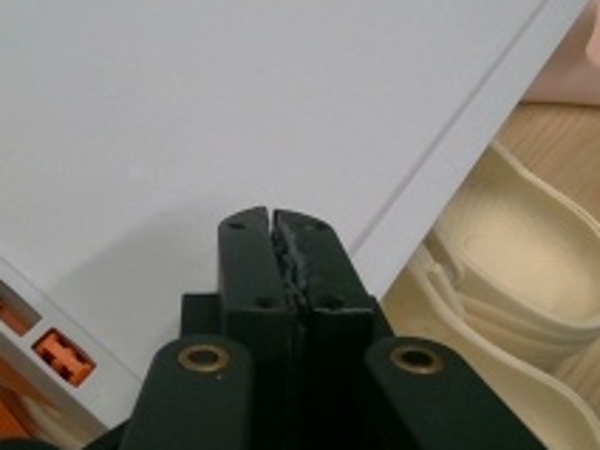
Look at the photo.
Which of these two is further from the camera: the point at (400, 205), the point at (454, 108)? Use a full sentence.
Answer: Of the point at (400, 205) and the point at (454, 108), the one sitting further away is the point at (454, 108).
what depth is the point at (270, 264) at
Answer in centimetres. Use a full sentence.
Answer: The depth of the point at (270, 264) is 8.7 centimetres.
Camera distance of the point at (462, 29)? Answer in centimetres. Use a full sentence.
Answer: In camera coordinates, the point at (462, 29) has a depth of 16.8 centimetres.
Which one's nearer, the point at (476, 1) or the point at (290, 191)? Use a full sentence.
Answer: Checking the point at (476, 1) against the point at (290, 191), the one with less depth is the point at (290, 191).
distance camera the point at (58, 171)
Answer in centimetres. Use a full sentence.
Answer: The scene depth at the point at (58, 171) is 11.1 centimetres.
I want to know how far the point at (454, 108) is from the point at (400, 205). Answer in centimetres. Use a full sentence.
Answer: The distance of the point at (454, 108) from the point at (400, 205) is about 3.5 centimetres.
